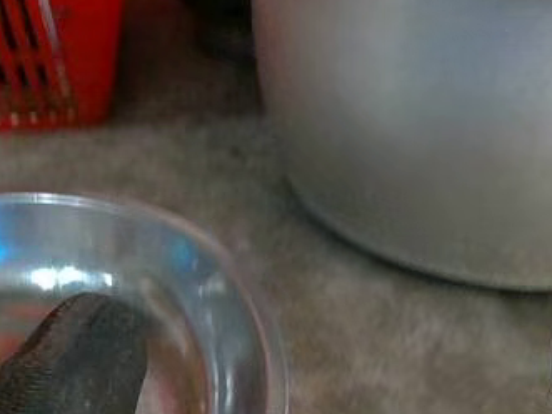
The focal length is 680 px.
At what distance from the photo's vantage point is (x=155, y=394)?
19.2 centimetres

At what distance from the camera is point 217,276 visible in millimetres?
203

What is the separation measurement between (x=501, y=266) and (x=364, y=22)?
0.094 m

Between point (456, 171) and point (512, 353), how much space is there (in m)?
0.064

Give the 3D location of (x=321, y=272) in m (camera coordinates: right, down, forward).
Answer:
(0.017, 0.025, 0.252)

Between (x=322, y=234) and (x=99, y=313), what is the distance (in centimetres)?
18.5

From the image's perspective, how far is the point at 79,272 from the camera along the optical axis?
222 mm

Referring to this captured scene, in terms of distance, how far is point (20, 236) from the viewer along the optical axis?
225 millimetres

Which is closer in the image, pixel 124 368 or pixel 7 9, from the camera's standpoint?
pixel 124 368

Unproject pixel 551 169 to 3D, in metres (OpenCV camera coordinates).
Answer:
(0.080, -0.011, 0.194)

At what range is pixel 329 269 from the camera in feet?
0.832

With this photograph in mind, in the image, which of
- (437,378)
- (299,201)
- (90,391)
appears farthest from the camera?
(299,201)

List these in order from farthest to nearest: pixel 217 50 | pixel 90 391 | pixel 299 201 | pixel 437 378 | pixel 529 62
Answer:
1. pixel 217 50
2. pixel 299 201
3. pixel 437 378
4. pixel 529 62
5. pixel 90 391

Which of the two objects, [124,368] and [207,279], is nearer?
[124,368]

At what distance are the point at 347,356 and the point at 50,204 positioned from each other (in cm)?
10.8

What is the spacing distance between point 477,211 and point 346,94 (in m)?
0.055

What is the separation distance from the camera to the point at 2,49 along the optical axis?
1.047 feet

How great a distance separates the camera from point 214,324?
0.647ft

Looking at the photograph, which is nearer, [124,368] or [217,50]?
[124,368]

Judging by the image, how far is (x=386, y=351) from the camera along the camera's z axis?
21.7 centimetres

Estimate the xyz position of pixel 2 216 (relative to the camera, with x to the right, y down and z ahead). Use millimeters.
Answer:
(-90, 3, 225)

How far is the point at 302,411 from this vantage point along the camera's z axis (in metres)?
0.194

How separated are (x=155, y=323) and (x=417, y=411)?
84 millimetres
